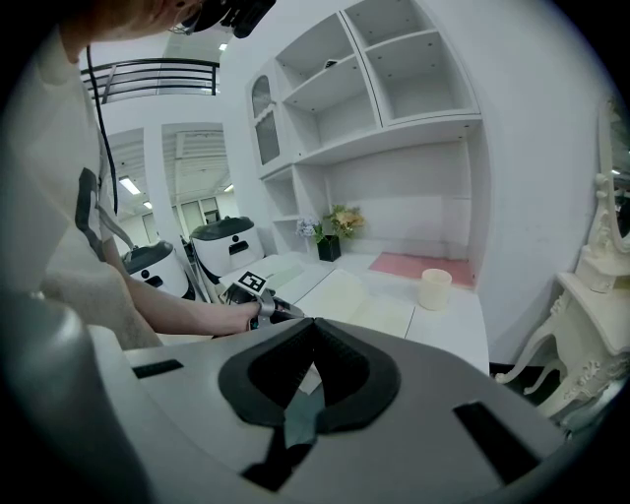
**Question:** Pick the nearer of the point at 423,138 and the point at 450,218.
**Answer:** the point at 423,138

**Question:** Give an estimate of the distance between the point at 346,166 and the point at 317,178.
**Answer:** Roughly 0.166 m in a straight line.

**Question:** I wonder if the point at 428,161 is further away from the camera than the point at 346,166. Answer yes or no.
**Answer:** No.

